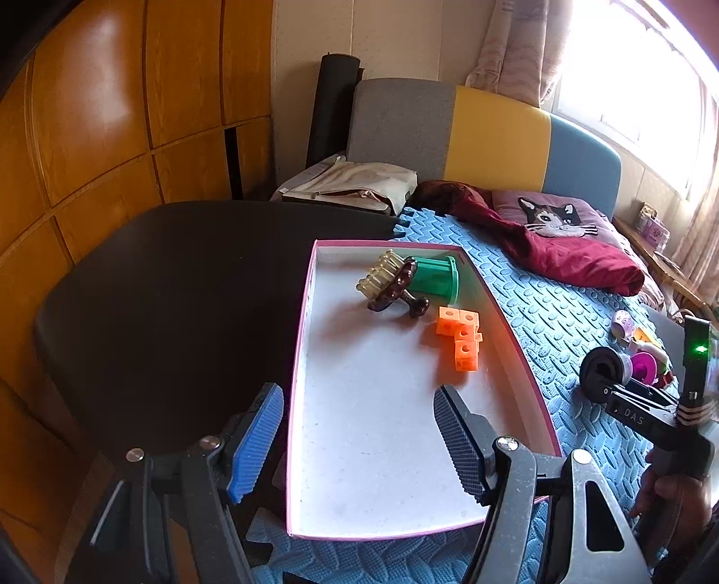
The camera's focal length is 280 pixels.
As for the pink-rimmed white tray seen at (305, 314) and the black table seen at (157, 292), the farther away is the black table.
The z-distance from the camera to the green spool seen at (433, 280) is 28.2 centimetres.
The estimated depth of the spot at pixel (376, 443) from the camera is 18.1 centimetres.
In camera coordinates, the dark brown brush seen at (396, 287) has a depth of 23.6 centimetres.
Along the camera's viewing axis, the spot at pixel (203, 139) is 76.7 centimetres out.
Comparing how far the spot at pixel (462, 127) and the spot at pixel (317, 131) are from the camera, the nearer is the spot at pixel (462, 127).
The camera depth at the spot at pixel (298, 312) is 29.0 centimetres.
